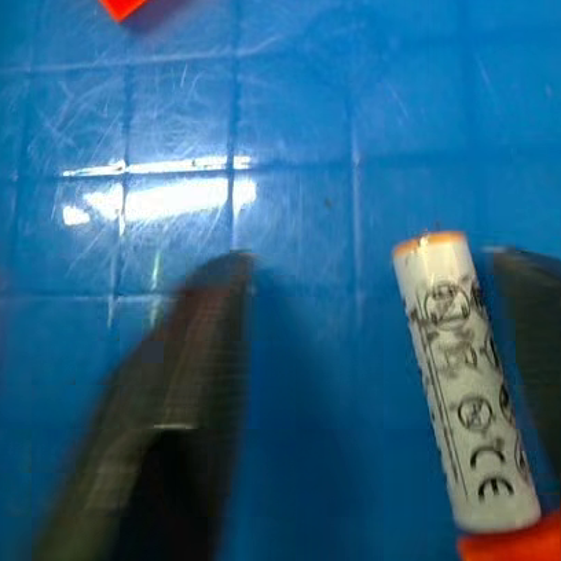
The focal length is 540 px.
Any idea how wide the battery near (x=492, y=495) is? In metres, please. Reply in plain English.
The estimated width of the battery near (x=492, y=495) is 0.013 m.
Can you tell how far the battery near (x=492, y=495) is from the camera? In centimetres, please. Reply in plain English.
Relative to the camera, the battery near (x=492, y=495) sits at a depth of 8.7 cm.
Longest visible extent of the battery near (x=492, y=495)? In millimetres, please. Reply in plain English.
The overall length of the battery near (x=492, y=495) works out to 49 mm.
